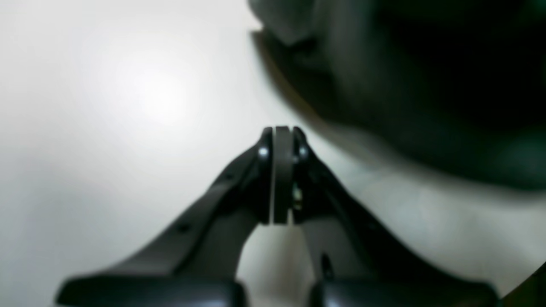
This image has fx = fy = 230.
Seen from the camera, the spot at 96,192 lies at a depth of 0.14 m.
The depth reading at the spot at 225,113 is 0.18 m.
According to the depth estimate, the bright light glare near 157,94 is 0.17 m from the camera.
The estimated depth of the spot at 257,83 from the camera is 0.19 m.
